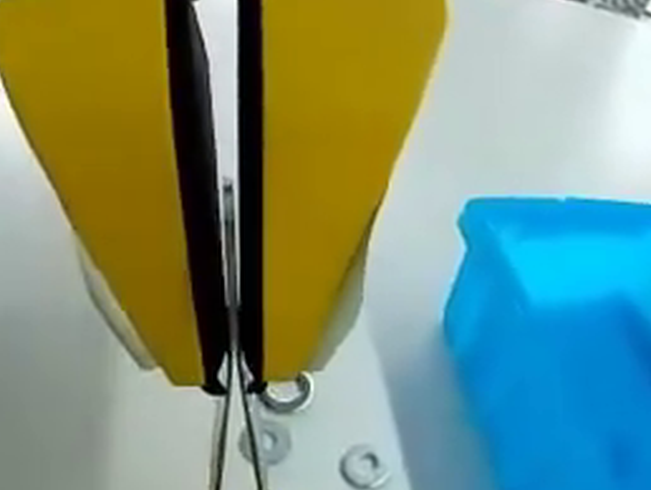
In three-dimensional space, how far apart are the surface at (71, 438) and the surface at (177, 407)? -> 3.7 cm
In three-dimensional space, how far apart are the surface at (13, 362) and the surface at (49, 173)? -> 15.0 cm
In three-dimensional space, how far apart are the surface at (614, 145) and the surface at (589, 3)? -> 196.7 cm
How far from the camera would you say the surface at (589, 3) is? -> 185.1 cm
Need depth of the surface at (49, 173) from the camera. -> 4.9 cm
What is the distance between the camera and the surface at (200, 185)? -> 5.4 cm
